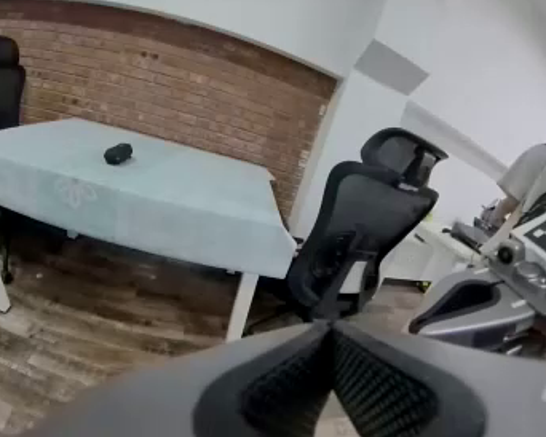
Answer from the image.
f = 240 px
> Distance, the surface at column 292, row 69 to the surface at column 142, row 271?
5.0 feet
> Of the surface at column 246, row 21 and the surface at column 182, row 86, which lies nearer to the camera?
the surface at column 246, row 21
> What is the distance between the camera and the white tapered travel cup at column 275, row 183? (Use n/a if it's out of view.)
n/a
> Tell me how far it is between the surface at column 521, row 286 and the light blue table at column 174, row 209. (Use n/a if it's out of view.)
2.4 feet
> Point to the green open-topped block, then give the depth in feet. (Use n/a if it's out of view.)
n/a
